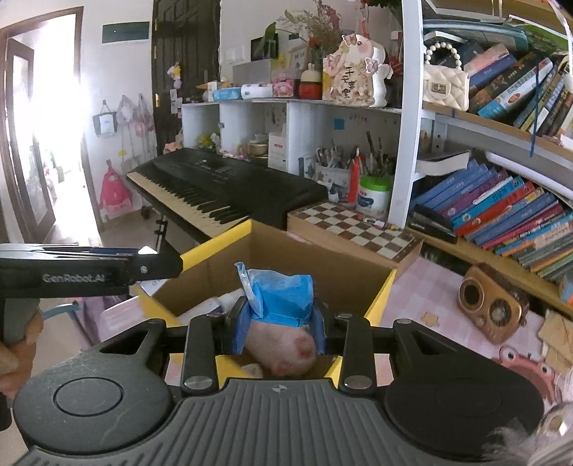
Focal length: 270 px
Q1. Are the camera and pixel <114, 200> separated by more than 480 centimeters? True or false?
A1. false

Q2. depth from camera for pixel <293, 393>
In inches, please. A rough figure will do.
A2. About 2 inches from the camera.

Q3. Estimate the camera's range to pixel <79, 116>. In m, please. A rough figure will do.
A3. About 1.65 meters from the camera.

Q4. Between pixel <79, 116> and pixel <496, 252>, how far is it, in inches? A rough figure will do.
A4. ~108 inches

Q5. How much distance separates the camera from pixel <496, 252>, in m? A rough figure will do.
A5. Somewhere near 0.49 meters.

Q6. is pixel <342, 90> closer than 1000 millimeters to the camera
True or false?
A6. true

